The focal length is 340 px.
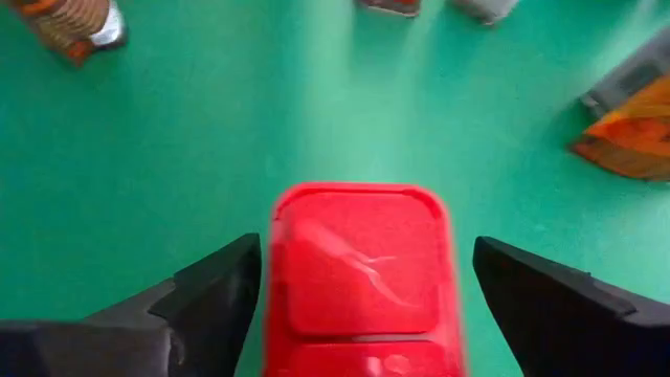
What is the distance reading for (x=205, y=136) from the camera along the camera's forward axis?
0.191 meters

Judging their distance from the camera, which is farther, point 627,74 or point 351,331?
point 627,74

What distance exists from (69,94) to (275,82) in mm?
117

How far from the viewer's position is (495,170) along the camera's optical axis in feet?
0.661

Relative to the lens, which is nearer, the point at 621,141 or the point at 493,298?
the point at 493,298

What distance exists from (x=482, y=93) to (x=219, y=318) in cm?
21.1

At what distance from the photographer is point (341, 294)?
0.082 m

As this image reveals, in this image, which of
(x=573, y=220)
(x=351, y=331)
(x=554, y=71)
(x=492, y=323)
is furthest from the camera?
(x=554, y=71)

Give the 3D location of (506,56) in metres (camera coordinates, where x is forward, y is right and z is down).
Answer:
(0.238, 0.118, -0.095)

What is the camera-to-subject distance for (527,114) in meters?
0.220

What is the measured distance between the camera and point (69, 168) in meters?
0.176

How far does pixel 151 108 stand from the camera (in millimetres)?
195

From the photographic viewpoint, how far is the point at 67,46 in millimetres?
179

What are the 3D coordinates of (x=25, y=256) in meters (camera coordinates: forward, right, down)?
(0.159, -0.147, 0.031)

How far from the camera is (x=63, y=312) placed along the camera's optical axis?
152 millimetres

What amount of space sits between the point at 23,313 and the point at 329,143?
0.539 feet

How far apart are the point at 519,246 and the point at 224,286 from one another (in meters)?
0.164
